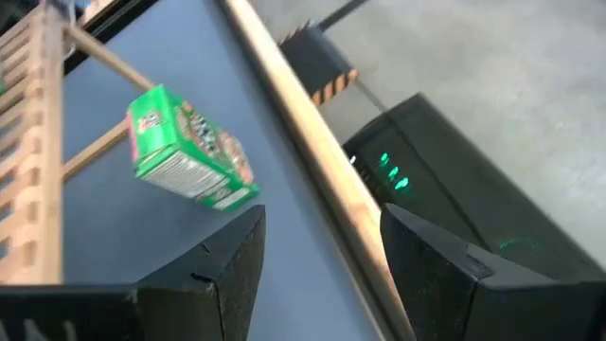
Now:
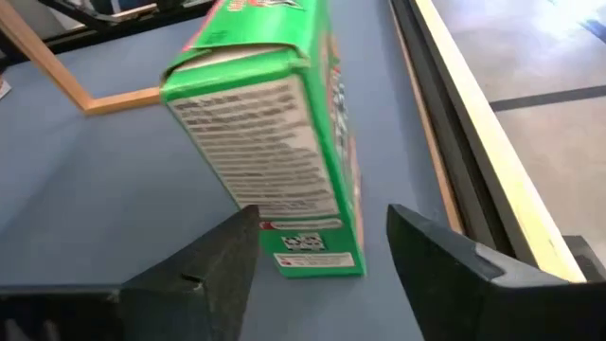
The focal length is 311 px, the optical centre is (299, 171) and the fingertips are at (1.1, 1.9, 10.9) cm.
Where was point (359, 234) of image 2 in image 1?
[248, 179]
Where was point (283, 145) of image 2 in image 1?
[187, 169]
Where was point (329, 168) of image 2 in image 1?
[209, 165]
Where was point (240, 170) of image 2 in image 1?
[178, 183]
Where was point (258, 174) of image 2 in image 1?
[185, 181]
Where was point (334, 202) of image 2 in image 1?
[219, 174]
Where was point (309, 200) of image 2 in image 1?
[209, 179]
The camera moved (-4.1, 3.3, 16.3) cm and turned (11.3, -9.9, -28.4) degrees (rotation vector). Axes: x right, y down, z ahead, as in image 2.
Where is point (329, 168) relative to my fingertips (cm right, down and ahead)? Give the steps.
In image 1: (209, 165)
Lens distortion: small
Corrected for the turn = (209, 165) rotated by (-11.3, 9.9, 28.4) degrees = (261, 195)
Disparity in x = 261 - 329 = -68 px
Pixels from centre = 261 - 299 = -38 px
Depth = (focal length * move right - pixels from centre * move ahead) / disparity = (311 * (-4.1) - (-38) * 16.3) / (-68) = (-1275.1 - (-619.4)) / (-68) = -655.7 / (-68) = 9.6 cm
Right of the camera = (x - centre x) * depth / focal length = (329 - 299) * 9.6 / 311 = 0.9 cm
Down from the camera = (y - centre y) * depth / focal length = (168 - 171) * 9.6 / 311 = -0.1 cm
Offset = (right, down, depth) - fingertips = (0.9, -0.1, 9.6) - (1.1, 1.9, 10.9) = (-0.2, -2.0, -1.3) cm
Between the fingers? no
